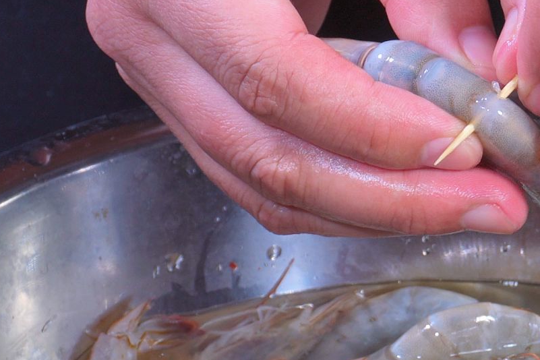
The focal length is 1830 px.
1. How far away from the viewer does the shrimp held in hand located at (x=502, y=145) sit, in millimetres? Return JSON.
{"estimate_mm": 408}
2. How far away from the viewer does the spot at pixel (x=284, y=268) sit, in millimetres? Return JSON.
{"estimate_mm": 537}
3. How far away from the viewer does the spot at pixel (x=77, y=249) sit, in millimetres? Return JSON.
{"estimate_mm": 496}
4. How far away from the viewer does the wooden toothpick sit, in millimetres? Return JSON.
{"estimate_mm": 404}
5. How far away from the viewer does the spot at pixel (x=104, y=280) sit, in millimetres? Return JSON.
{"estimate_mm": 506}
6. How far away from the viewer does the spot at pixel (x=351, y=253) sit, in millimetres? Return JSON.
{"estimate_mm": 542}
